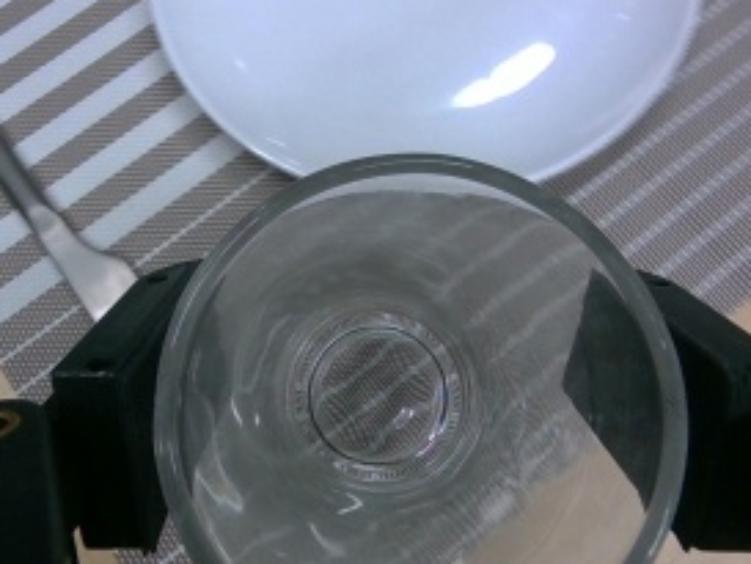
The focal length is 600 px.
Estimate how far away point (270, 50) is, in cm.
22.1
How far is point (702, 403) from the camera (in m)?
0.075
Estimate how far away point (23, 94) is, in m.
0.228
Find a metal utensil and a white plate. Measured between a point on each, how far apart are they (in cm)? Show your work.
Metal utensil: pixel (97, 276), depth ≈ 21.0 cm
White plate: pixel (491, 56), depth ≈ 21.7 cm
Offset across the image ≈ 16.2 cm
Depth offset = 21.7 - 21.0 = 0.7 cm
Total distance = sqrt(offset across the image^2 + depth offset^2) = sqrt(16.2^2 + 0.7^2) = 16.2 cm
